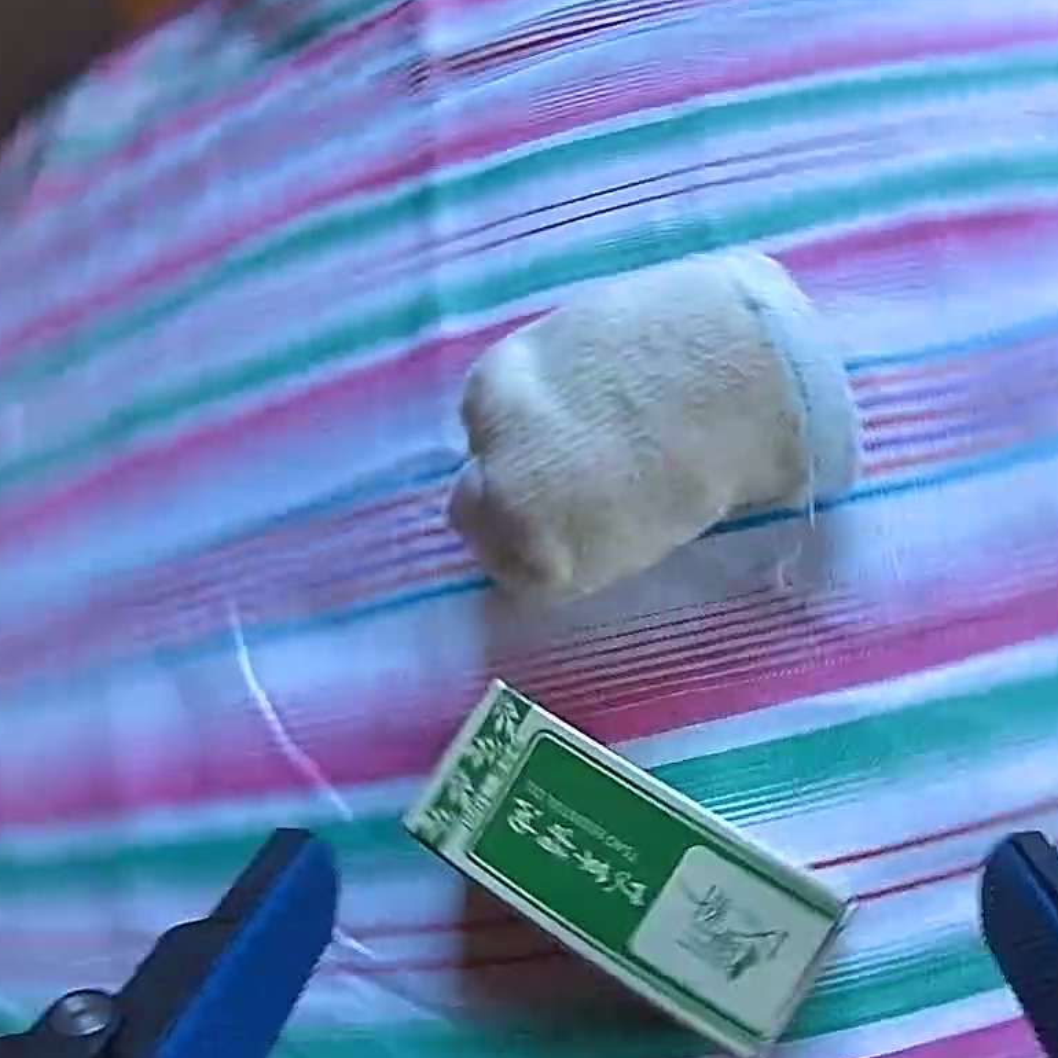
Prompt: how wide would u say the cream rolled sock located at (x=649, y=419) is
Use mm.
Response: 76 millimeters

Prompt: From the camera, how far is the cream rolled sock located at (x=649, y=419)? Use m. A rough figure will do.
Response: 0.15 meters

